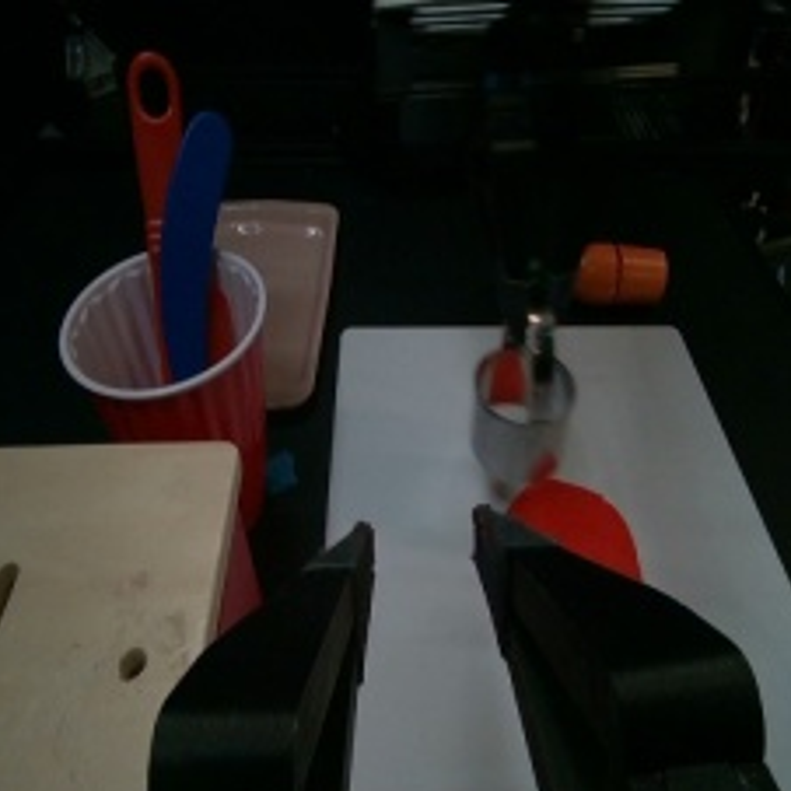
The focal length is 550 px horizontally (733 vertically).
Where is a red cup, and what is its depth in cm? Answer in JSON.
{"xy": [106, 341], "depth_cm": 28.2}
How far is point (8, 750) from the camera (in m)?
0.155
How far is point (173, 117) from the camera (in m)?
0.280
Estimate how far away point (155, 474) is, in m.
0.210
